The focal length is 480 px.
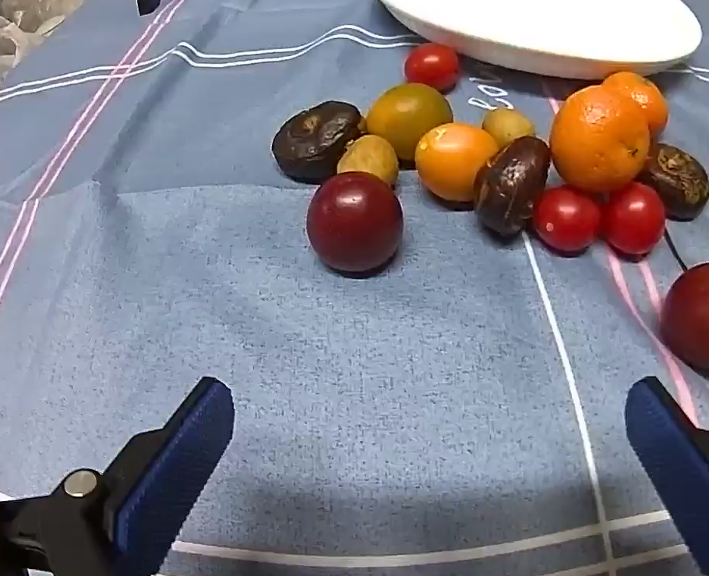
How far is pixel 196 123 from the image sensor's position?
0.265 meters

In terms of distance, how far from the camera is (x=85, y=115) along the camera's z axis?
11.56 inches

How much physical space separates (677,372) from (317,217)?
0.145 metres

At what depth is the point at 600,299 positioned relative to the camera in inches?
6.68

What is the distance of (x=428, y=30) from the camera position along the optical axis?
25.7 centimetres

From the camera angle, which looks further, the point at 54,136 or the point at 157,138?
the point at 54,136

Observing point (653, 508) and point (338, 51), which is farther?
point (338, 51)

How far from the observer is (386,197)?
0.585 ft

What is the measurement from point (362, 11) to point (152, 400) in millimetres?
307

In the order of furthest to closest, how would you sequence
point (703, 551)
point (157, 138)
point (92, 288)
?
point (157, 138)
point (92, 288)
point (703, 551)

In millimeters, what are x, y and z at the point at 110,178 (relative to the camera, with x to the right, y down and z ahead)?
(-139, -58, 239)

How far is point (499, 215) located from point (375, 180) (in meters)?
0.050

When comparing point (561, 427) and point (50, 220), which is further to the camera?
point (50, 220)

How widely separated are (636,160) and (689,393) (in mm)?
92

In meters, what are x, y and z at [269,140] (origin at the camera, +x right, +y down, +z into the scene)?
(-0.047, -0.079, 0.249)

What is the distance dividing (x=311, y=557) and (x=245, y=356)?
7.8 centimetres

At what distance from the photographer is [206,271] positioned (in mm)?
203

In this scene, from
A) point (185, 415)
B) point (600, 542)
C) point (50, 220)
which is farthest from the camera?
point (50, 220)

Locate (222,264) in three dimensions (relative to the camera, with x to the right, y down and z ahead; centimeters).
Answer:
(-5.8, -0.9, 20.4)

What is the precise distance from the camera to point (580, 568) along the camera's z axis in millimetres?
119

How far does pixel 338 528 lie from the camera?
0.459 ft

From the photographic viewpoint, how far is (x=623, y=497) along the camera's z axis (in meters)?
0.128
